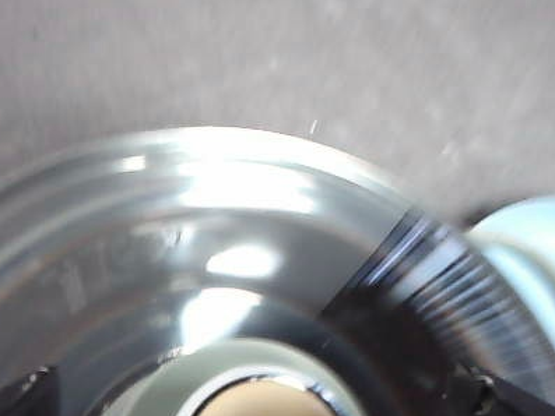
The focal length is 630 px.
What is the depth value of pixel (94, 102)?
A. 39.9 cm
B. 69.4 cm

A. 39.9 cm

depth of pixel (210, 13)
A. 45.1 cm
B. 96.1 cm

A. 45.1 cm

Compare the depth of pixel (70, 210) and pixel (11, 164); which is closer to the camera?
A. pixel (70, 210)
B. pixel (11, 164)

A. pixel (70, 210)

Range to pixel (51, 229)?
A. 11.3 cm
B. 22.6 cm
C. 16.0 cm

B. 22.6 cm

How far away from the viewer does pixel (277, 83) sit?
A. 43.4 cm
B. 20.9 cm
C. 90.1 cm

A. 43.4 cm

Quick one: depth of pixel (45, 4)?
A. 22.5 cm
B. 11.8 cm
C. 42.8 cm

C. 42.8 cm

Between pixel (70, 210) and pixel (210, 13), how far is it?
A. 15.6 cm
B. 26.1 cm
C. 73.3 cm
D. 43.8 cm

B. 26.1 cm

